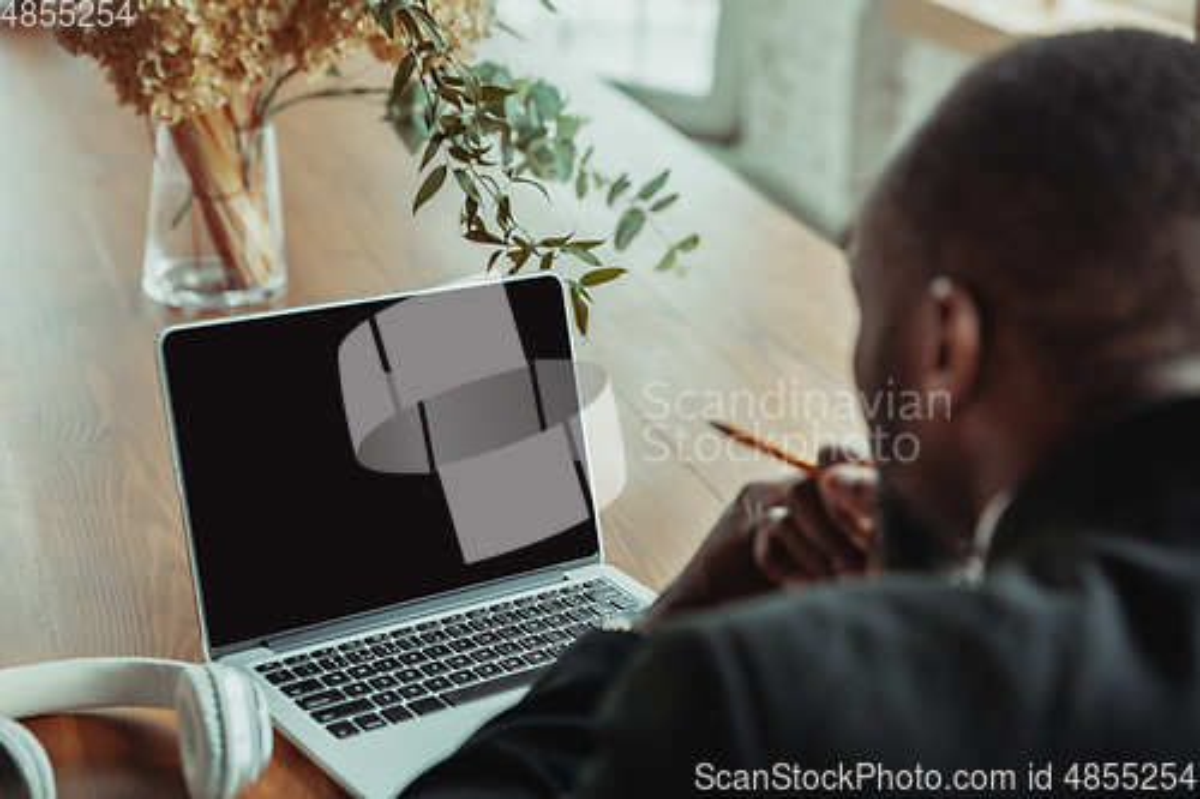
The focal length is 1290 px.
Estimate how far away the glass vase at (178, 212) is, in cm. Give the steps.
Opposite edges: (236, 131), (235, 308)
Physical size ≈ 18.6 cm
Size in pixels = √((236 − 235)² + (308 − 131)²) = 177 px
Distance = focal length × physical size ÷ size in pixels = 1290 × 18.6 ÷ 177 = 135.6 cm
